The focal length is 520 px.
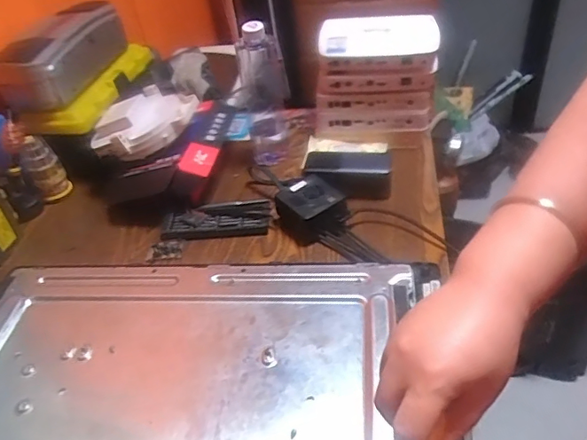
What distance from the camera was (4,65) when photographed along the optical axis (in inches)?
27.39

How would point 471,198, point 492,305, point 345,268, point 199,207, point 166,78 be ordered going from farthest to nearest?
point 471,198, point 166,78, point 199,207, point 345,268, point 492,305

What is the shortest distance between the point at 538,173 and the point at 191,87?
2.946 ft

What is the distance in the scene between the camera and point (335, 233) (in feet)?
2.31

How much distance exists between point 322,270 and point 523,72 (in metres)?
1.61

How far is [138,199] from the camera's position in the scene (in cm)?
72.2

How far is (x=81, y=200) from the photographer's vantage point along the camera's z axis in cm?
77.1

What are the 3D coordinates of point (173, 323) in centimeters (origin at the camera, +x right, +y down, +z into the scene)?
(-13.6, 11.7, 58.7)

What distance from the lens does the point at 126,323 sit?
1.949 feet

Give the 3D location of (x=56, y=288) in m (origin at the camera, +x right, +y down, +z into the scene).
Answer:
(-0.292, 0.085, 0.637)

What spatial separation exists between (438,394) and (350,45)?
0.61 m

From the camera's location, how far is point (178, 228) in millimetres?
717

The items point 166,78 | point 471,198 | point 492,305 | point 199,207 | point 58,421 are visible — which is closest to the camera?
point 492,305

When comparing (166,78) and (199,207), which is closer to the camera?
(199,207)

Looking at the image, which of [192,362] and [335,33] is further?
[335,33]

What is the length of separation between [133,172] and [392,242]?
0.38 metres

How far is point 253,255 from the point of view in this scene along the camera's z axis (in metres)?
0.69

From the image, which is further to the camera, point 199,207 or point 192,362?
point 199,207

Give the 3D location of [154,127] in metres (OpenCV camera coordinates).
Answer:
(-0.197, -0.132, 0.734)

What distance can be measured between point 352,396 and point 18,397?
341mm

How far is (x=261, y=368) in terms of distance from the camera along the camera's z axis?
1.748 feet

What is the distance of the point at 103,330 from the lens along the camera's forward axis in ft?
1.93

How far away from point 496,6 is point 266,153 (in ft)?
4.37
